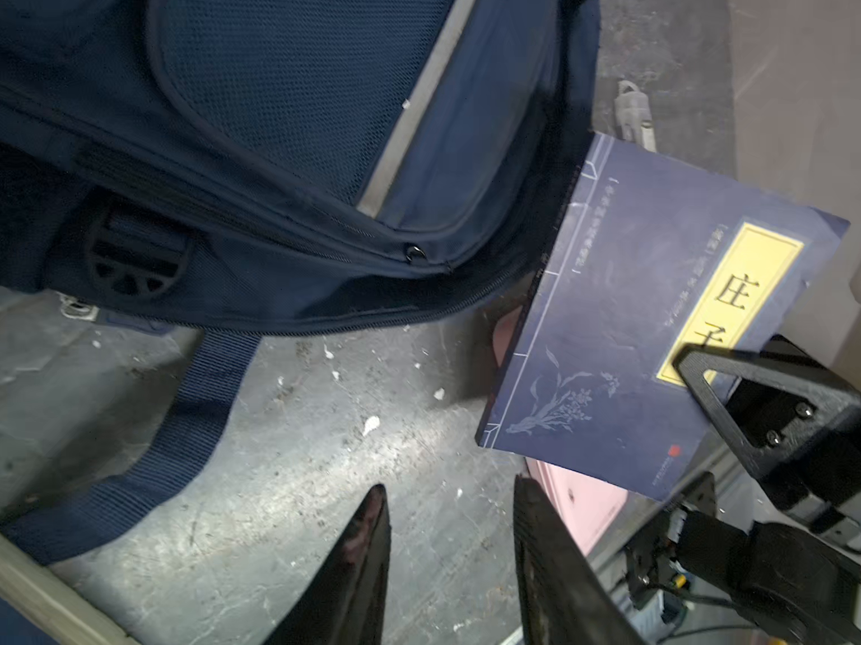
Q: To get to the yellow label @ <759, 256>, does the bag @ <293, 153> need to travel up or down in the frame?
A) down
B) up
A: A
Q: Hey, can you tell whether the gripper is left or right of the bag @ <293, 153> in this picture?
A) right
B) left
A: A
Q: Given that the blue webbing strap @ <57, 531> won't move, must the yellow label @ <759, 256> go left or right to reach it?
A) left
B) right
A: A
